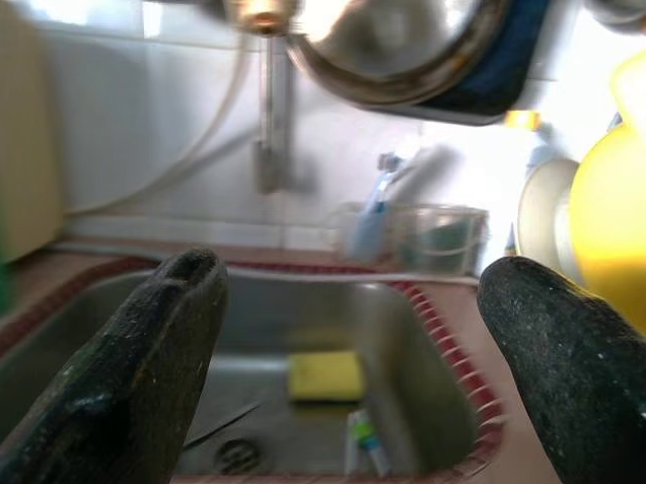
What is the distance between the camera and the sponge at (326,375)?
A: 4.7 inches
B: 10.1 inches
C: 45.3 inches
D: 21.4 inches
D: 21.4 inches
Kindly provide the distance between the sponge at (326,375) and the surface at (157,459).
A: 19.6 inches
B: 34.3 inches
C: 11.2 inches
D: 59.9 inches
A: 19.6 inches
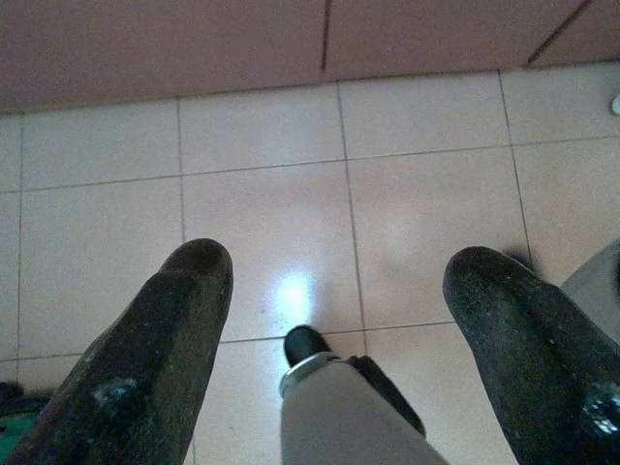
What is the distance between the camera and the pale floor tiles at (272,145)?
A: 27.1 inches
B: 53.4 inches
C: 38.0 inches
A: 27.1 inches
Kindly provide the distance between the pale floor tiles at (272,145) and the surface at (396,185).
A: 13.3 inches
B: 9.0 inches
B: 9.0 inches
